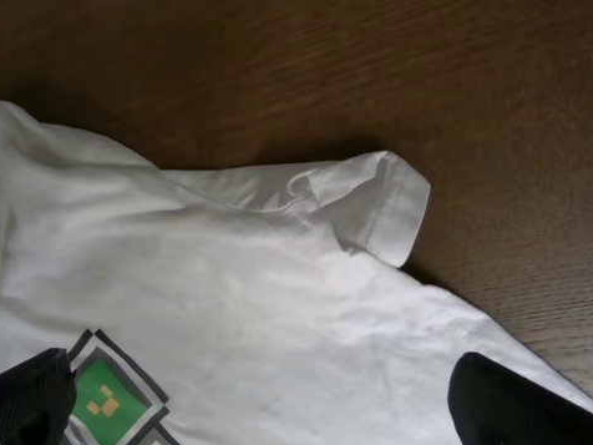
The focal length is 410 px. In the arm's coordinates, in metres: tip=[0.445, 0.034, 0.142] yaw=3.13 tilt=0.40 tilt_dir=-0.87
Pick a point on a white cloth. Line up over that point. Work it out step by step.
White cloth: at (224, 266)
Going straight down, the gripper lands at: (330, 251)
Error right in the image ~ -0.066 m
Error up in the image ~ -0.014 m
Image right, in the arm's axes = (cos(yaw), sin(yaw)) = (cos(3.13), sin(3.13)) = (-1.000, 0.012)
Image up, in the arm's axes = (-sin(yaw), cos(yaw)) = (-0.012, -1.000)
Move = error right * image right + error up * image up = -0.066 * (-1.000, 0.012) + (-0.014) * (-0.012, -1.000) = (0.066, 0.013) m
New position = tip + move = (0.445, 0.034) + (0.066, 0.013) = (0.511, 0.047) m
Distance to move = sqrt(0.066**2 + 0.013**2) = 0.067 m
Lined up before moving (within 0.02 m)? 0.067 >= 0.02, so no
